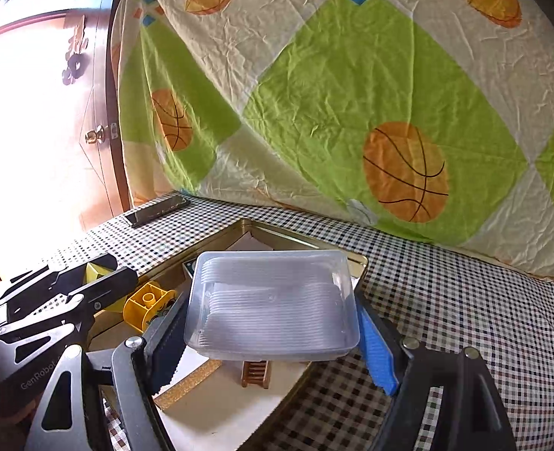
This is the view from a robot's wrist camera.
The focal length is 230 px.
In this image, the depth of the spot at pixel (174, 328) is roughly 3.2 inches.
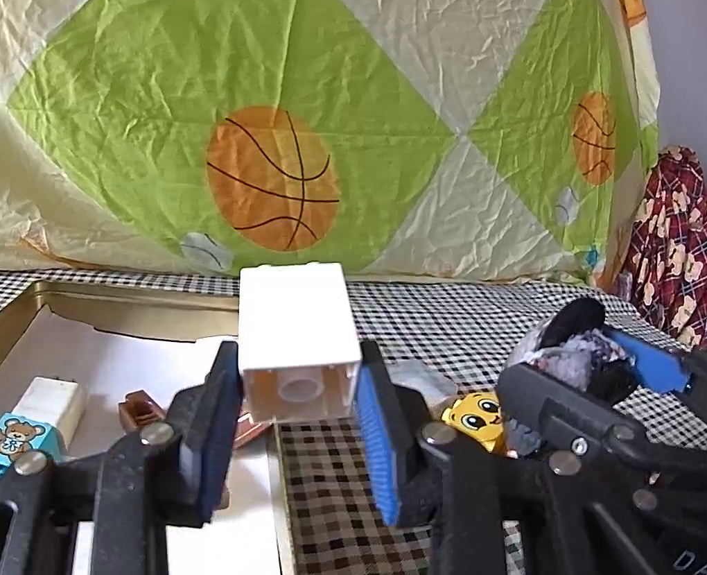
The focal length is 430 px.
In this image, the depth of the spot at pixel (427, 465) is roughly 3.1 inches.
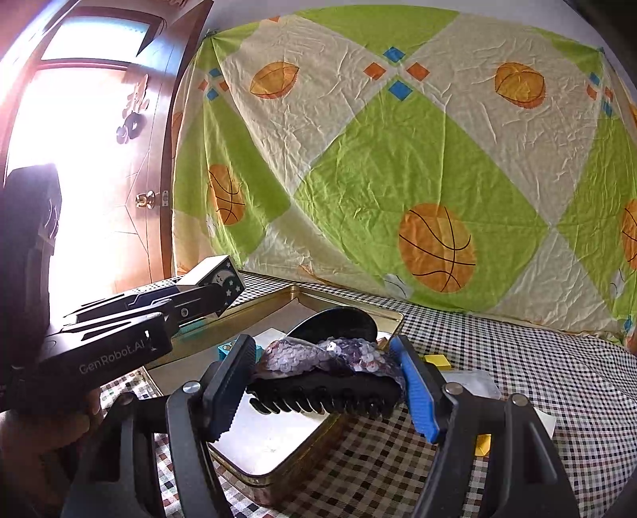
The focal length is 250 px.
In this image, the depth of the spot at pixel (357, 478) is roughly 5.3 inches.
